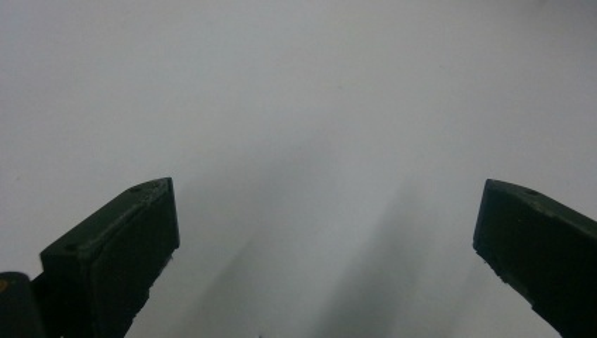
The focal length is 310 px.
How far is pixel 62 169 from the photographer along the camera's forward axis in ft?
0.470

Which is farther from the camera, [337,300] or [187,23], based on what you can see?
[187,23]

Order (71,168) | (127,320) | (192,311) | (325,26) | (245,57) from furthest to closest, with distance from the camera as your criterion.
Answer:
(325,26), (245,57), (71,168), (192,311), (127,320)

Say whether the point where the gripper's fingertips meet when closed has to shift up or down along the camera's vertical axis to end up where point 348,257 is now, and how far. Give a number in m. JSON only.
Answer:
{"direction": "down", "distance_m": 0.031}

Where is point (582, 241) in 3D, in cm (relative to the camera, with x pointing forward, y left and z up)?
(6.3, -5.9, -1.5)

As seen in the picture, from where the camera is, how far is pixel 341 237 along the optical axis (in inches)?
5.38

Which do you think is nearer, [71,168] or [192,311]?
[192,311]

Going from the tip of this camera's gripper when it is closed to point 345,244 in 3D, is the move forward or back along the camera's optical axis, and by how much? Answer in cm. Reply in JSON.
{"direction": "forward", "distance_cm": 2.1}

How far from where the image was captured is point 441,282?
13.0 cm

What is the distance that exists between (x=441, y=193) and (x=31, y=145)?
0.670 ft

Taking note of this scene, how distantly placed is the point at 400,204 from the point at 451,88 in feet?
0.315

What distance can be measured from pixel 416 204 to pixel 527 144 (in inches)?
3.34

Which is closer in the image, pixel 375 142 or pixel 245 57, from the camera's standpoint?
pixel 375 142

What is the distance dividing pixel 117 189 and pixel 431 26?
234 millimetres

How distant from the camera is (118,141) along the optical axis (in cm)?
15.4

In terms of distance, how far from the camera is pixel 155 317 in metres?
0.114

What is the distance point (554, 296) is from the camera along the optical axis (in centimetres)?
6.9

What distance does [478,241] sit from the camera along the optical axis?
0.090m

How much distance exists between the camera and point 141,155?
15.0 cm

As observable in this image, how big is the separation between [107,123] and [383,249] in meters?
0.152

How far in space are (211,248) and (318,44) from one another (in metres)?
0.149

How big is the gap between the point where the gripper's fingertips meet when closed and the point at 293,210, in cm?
3.3

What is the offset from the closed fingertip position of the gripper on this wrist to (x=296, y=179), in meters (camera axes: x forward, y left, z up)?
(0.037, 0.011, 0.002)

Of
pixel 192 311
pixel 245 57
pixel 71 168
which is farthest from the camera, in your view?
pixel 245 57

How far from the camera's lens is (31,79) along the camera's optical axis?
17.1cm

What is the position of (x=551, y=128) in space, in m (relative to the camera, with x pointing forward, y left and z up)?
(0.182, -0.152, 0.024)

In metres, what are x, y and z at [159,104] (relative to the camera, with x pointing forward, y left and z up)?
(0.168, 0.077, 0.036)
